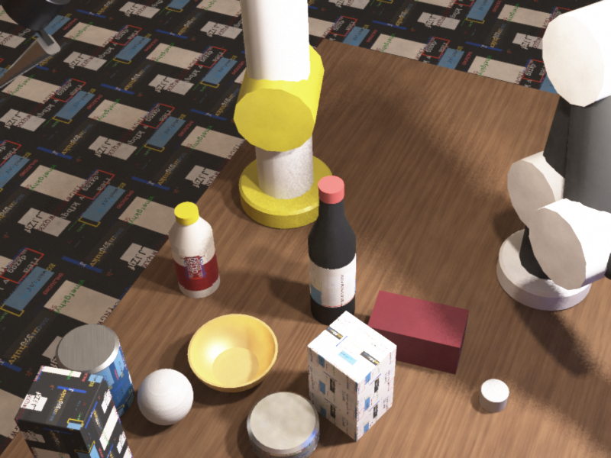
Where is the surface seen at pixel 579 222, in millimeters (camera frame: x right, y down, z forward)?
(289, -7, 919)

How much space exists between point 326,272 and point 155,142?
1699mm

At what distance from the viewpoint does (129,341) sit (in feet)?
3.783

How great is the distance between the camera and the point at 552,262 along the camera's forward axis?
0.974 meters

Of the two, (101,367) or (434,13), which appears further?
(434,13)

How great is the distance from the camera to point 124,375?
3.425 feet

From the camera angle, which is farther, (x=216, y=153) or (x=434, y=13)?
(x=434, y=13)

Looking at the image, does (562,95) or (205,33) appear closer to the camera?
(562,95)

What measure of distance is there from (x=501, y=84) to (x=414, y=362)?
2.014 feet

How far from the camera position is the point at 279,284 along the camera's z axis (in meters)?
1.213

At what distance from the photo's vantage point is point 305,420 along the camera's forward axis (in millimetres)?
1021

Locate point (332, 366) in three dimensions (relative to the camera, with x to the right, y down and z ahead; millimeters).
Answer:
(30, 153, 970)

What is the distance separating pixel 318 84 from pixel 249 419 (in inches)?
18.07

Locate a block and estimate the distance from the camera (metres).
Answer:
(421, 330), 1.080 metres

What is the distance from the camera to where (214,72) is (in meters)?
2.916

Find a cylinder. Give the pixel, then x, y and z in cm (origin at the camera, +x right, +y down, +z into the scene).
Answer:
(493, 395), at (22.7, 20.1, 104.9)

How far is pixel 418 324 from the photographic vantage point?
42.73 inches

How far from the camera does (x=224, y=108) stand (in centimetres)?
278.5

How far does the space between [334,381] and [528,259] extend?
0.339 meters
